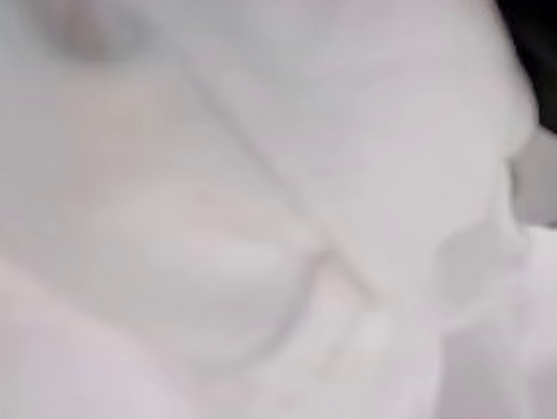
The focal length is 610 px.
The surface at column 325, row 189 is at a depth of 8.0 cm.
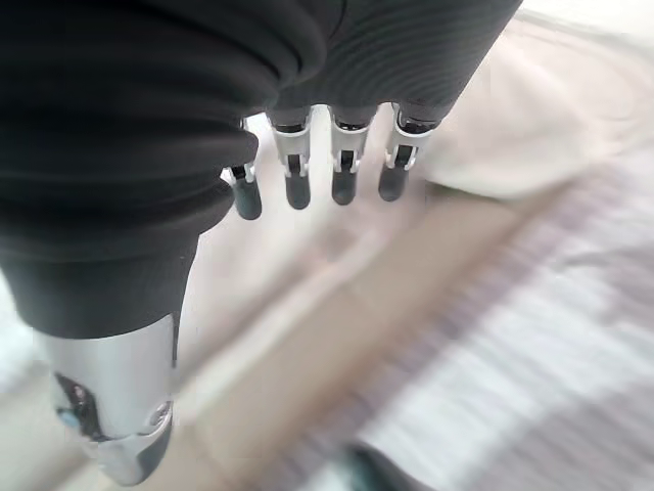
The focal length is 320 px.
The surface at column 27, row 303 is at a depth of 5.3 cm.
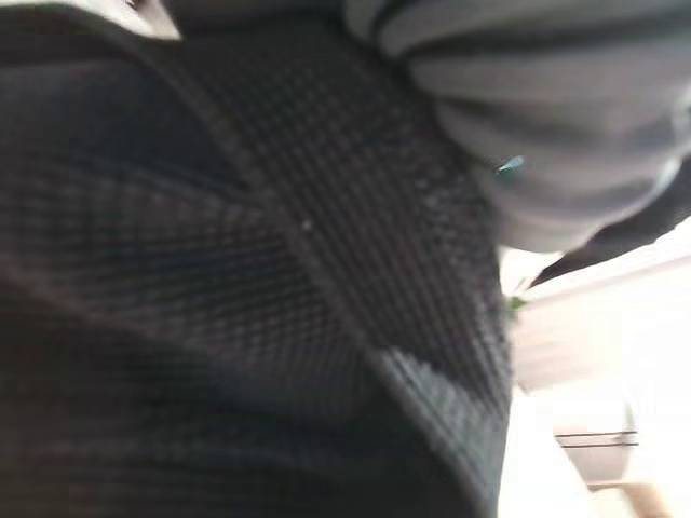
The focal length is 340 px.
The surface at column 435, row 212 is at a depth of 7.3 cm.
